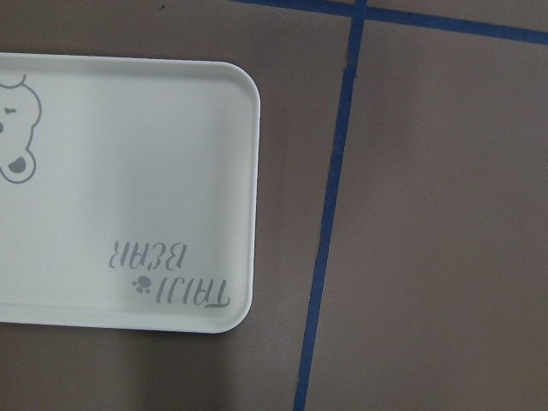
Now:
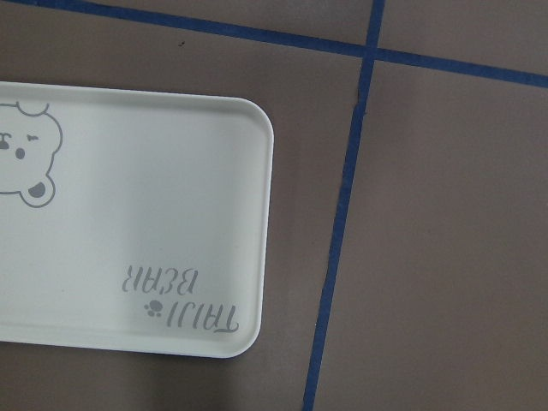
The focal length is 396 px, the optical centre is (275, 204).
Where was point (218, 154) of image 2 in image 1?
[203, 123]
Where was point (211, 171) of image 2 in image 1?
[196, 141]
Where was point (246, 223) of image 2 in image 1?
[234, 194]
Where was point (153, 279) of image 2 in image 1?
[141, 254]
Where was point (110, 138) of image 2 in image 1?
[91, 109]
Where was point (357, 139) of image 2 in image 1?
[348, 104]
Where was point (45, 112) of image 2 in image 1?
[23, 83]
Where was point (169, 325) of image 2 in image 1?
[158, 301]
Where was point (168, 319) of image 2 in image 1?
[157, 295]
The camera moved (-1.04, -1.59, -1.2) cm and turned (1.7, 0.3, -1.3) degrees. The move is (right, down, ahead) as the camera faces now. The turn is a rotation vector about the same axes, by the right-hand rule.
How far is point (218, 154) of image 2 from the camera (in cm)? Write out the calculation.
Same point in image 1: (203, 123)
Lens distortion: small
With the camera's turn undone = (203, 123) rotated by (-1.7, -0.3, 1.3) degrees = (203, 133)
Disparity in y = 133 - 154 = -21 px
Pixels from centre = 133 - 204 = -71 px
Depth = (focal length * move down - pixels from centre * move ahead) / disparity = (396 * (-1.59) - (-71) * (-1.2)) / (-21) = (-629.64 - 85.2) / (-21) = -714.84 / (-21) = 34.0 cm
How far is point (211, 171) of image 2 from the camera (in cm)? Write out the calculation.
Same point in image 1: (196, 141)
Lens distortion: small
With the camera's turn undone = (196, 141) rotated by (-1.7, -0.3, 1.3) degrees = (196, 151)
Disparity in y = 151 - 171 = -20 px
Pixels from centre = 151 - 204 = -53 px
Depth = (focal length * move down - pixels from centre * move ahead) / disparity = (396 * (-1.59) - (-53) * (-1.2)) / (-20) = (-629.64 - 63.6) / (-20) = -693.24 / (-20) = 34.7 cm
